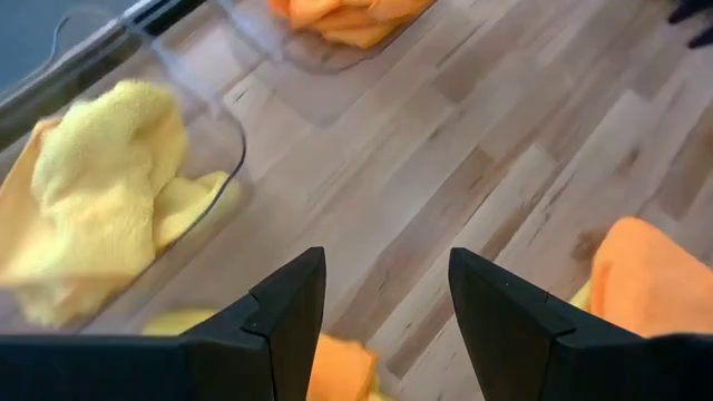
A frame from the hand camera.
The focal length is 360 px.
Operator: If the goal is to get the orange towel at pixel x=652, y=283 farther from the photo's vertical midline, should I tap its left or right side?
Robot: left
Operator: Which way should a virtual pan shift the view, right or left, so that the orange towel at pixel x=652, y=283 drifts toward the centre?
Robot: right
